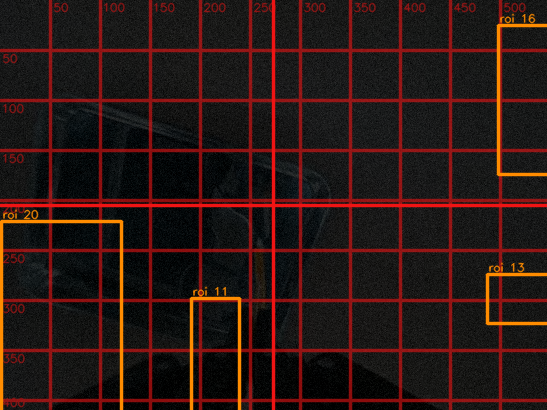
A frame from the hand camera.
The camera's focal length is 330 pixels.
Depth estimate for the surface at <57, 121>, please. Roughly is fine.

29 cm

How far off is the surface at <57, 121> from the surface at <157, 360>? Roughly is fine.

27 cm

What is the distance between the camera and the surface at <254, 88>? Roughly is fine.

30 cm

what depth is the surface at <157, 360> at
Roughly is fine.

10 cm

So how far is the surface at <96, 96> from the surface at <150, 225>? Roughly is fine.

13 cm

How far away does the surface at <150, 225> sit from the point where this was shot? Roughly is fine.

33 cm

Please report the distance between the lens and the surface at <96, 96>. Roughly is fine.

30 cm

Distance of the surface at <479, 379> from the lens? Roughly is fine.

36 cm

